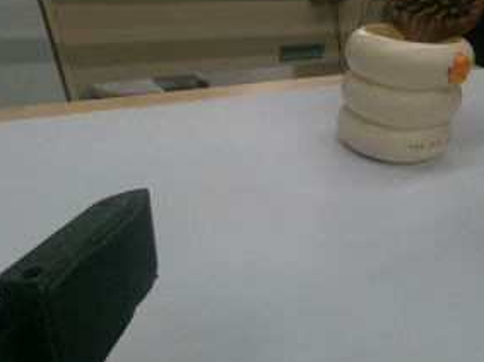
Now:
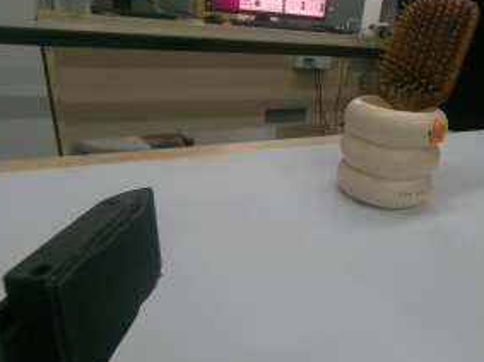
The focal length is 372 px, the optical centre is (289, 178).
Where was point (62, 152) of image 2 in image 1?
[70, 98]
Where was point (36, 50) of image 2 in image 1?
out of view
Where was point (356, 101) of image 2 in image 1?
[360, 31]
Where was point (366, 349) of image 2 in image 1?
[346, 350]
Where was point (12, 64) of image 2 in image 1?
[6, 2]
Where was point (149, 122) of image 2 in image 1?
[157, 63]
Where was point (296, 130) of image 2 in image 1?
[313, 69]
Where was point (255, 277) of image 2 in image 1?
[223, 252]
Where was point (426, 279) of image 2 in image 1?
[433, 254]
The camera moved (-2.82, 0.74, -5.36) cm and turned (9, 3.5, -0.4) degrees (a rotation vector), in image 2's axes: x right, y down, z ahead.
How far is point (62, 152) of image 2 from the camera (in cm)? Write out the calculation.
Same point in image 1: (70, 98)
Lens distortion: small
With the camera's turn undone = (70, 98) rotated by (-9, -3.5, 0.4) degrees = (44, 154)
Parallax in x = 44 - 62 = -18 px
Pixels from centre = 44 - 289 = -245 px
Depth = (focal length * move right - pixels from centre * move ahead) / parallax = (372 * (-2.82) - (-245) * (-5.36)) / (-18) = (-1049.04 - 1313.2) / (-18) = -2362.24 / (-18) = 131.2 cm
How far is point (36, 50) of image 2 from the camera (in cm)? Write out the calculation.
Same point in image 1: out of view, so can't triangulate
Estimated depth ~ 114.7 cm
